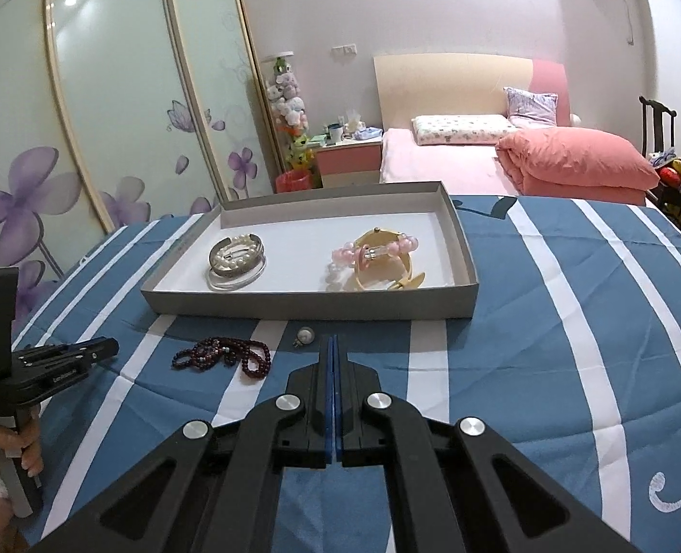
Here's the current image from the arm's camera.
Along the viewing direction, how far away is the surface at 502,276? 24.7 centimetres
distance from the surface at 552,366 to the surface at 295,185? 193.4 centimetres
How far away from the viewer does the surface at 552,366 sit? 16.5 centimetres
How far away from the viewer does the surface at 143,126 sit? 97.6 centimetres
